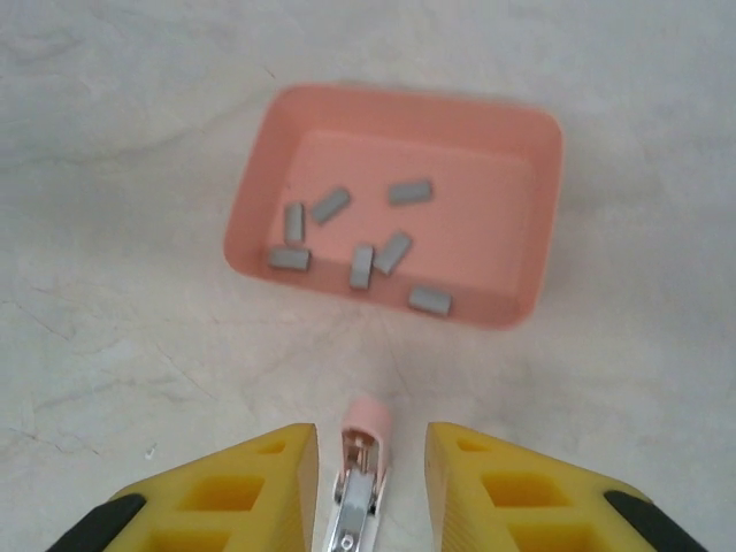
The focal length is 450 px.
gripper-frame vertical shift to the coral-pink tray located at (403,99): up 49 millimeters
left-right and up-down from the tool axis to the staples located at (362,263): left 2 millimeters / down 46 millimeters
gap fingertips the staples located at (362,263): 199 millimeters
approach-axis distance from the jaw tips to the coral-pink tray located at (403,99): 227 millimeters
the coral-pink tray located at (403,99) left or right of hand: right
